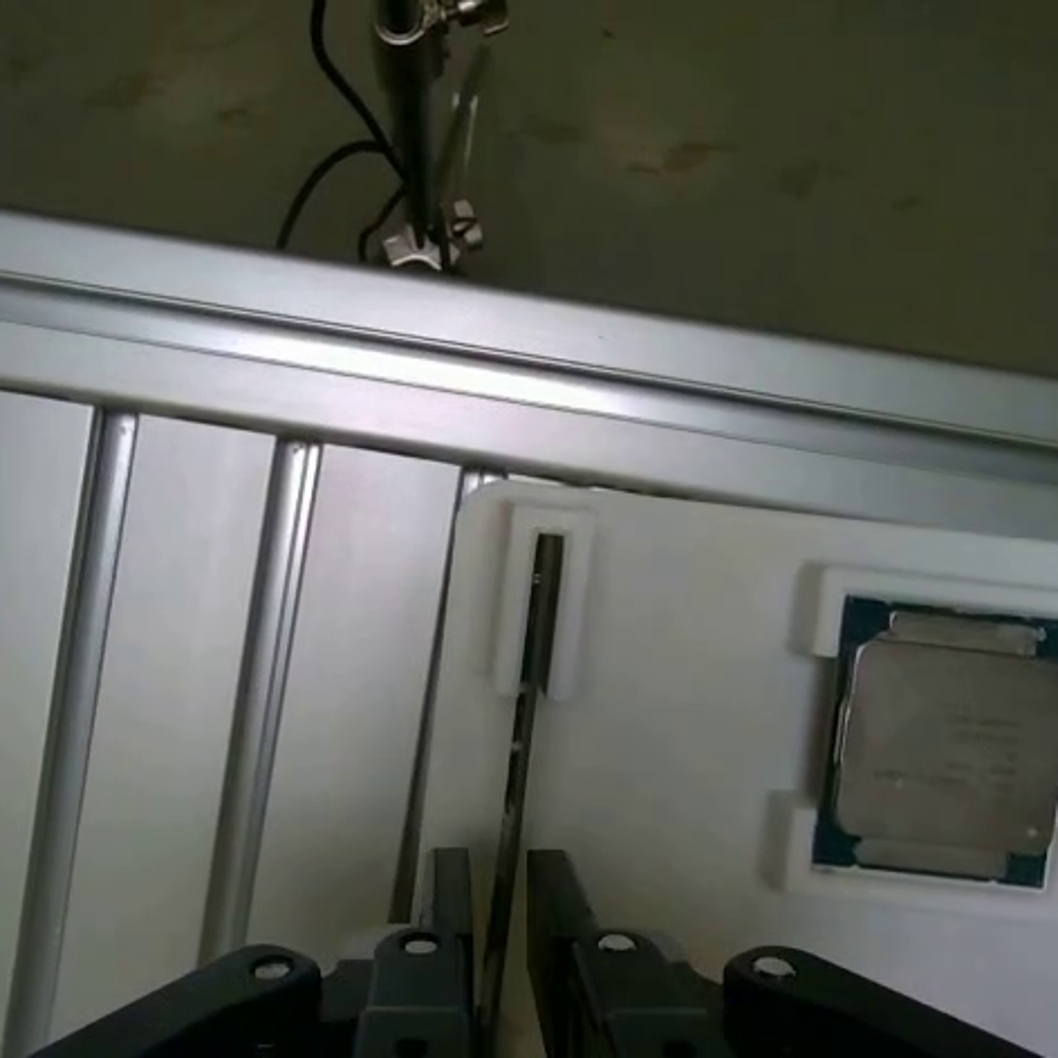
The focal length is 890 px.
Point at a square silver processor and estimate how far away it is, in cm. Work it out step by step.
Position in the image: (953, 740)
Opposite edges: (938, 873), (965, 621)
Apparent size = √((965 - 938)² + (873 - 621)²) = 253 px
True size ≈ 4.9 cm
Distance from the camera = focal length · true size / apparent size = 890 · 4.9 / 253 = 17.2 cm
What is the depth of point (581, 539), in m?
0.176
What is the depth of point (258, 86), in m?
1.034
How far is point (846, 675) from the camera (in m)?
0.168
